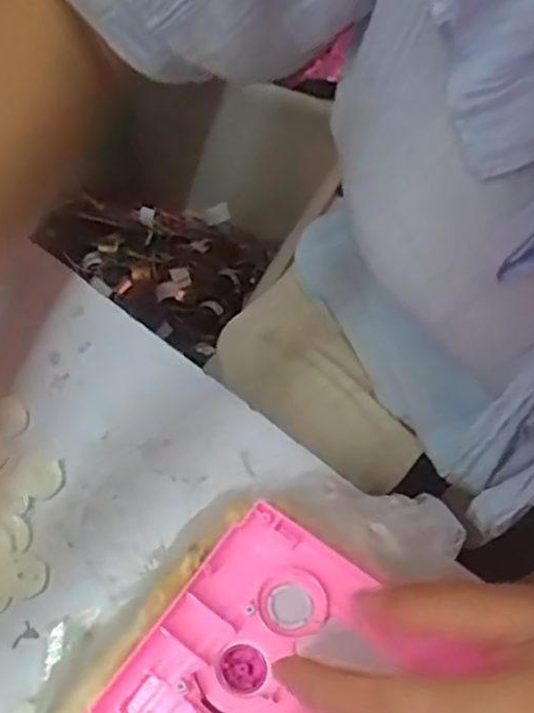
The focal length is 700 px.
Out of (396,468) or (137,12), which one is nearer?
(137,12)

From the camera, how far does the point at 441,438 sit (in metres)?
0.374

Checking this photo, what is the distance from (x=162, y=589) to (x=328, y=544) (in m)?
0.076

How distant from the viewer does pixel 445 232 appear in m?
0.297

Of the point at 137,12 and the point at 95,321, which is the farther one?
the point at 95,321

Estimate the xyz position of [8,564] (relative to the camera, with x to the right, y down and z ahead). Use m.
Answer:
(-0.131, 0.106, 0.328)

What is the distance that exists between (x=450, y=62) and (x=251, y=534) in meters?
0.190

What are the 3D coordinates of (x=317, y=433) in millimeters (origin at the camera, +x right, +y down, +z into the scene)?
(29, 51, 442)

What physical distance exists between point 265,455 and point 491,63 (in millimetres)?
196

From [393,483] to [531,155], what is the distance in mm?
215

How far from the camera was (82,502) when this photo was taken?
0.352 m

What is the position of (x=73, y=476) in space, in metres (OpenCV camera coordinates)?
(-0.104, 0.065, 0.359)

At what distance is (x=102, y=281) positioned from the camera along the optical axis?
32.27 inches

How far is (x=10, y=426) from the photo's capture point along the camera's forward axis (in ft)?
1.214

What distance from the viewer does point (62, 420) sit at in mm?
375

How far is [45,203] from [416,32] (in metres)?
0.198

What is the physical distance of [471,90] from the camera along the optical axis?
10.34 inches

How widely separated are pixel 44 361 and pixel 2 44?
15.6 centimetres

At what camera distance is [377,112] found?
29.7cm

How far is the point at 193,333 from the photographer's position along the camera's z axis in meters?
0.811
